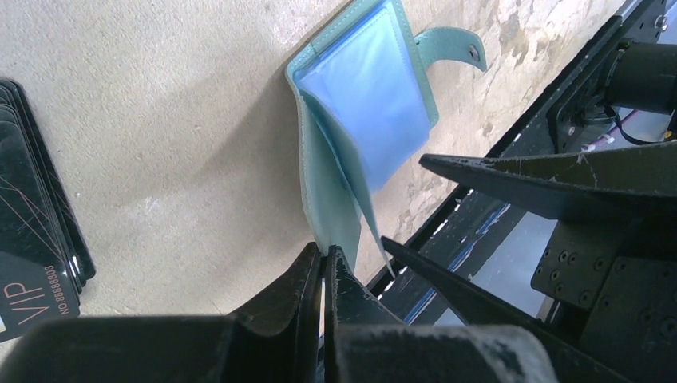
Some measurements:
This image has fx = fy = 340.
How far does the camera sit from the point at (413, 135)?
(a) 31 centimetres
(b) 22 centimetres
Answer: b
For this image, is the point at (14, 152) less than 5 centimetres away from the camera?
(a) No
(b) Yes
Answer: a
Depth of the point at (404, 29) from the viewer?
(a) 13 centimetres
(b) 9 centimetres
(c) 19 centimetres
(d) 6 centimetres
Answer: c
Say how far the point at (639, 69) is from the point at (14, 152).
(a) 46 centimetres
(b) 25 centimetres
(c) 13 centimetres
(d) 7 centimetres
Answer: a
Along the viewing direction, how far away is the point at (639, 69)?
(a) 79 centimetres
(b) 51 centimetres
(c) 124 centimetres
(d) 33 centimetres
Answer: d
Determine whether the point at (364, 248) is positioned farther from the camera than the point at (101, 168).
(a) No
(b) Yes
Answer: b
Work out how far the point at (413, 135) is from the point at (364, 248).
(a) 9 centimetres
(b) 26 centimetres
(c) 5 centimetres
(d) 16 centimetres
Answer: a
